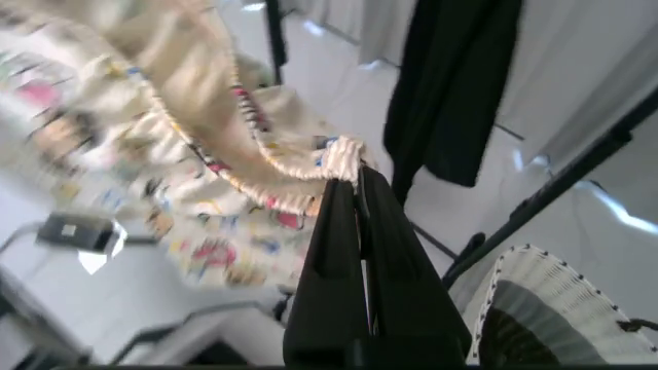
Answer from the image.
**What is the depth value of point (576, 53) in cm?**
98.7

**How far are point (585, 33) and point (170, 330) from each other in cm?**
136.0

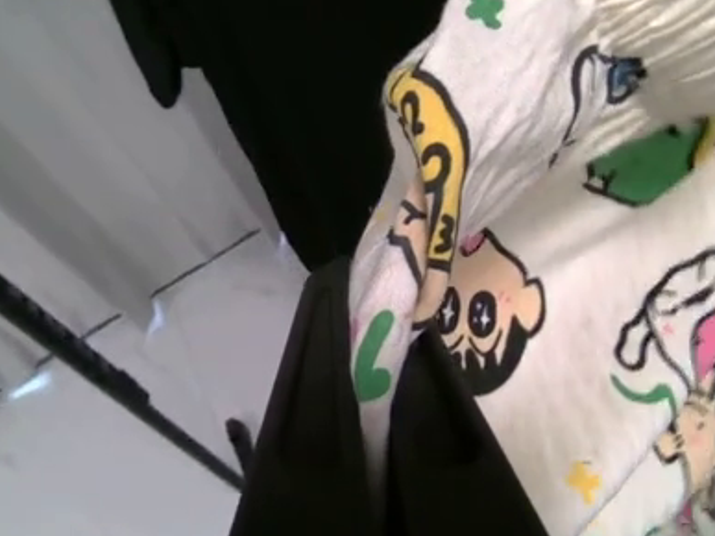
**What is the depth value of point (152, 207) in cm?**
140.5

**How far are point (37, 126) and point (43, 280) from each other in cm?**
39.9

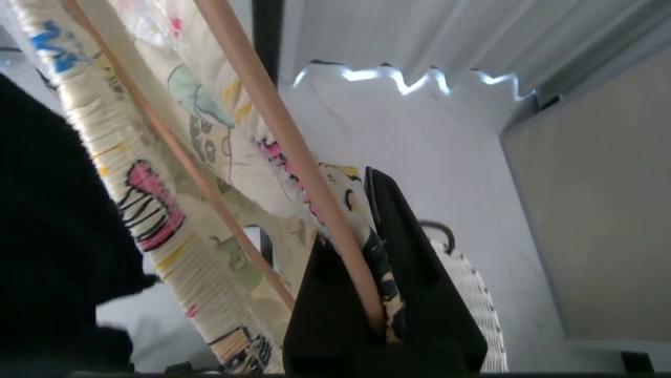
**What is the depth value of point (432, 43) in cm?**
119.6

**How far are point (345, 44) and point (513, 184) from each other in cm?**
83.7

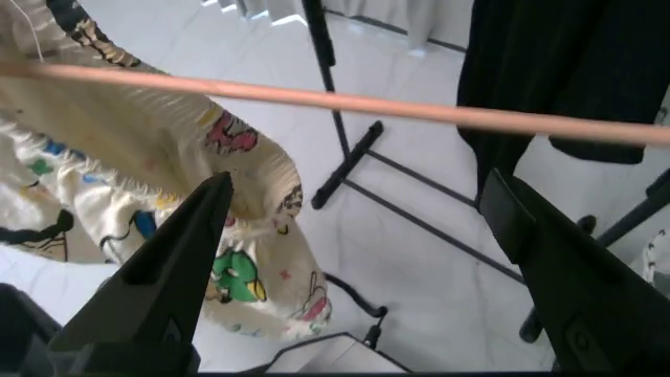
**What is the depth value of point (326, 60) in cm?**
81.6

**How far are point (326, 60) and point (307, 57) from each other in cm?**
79.7

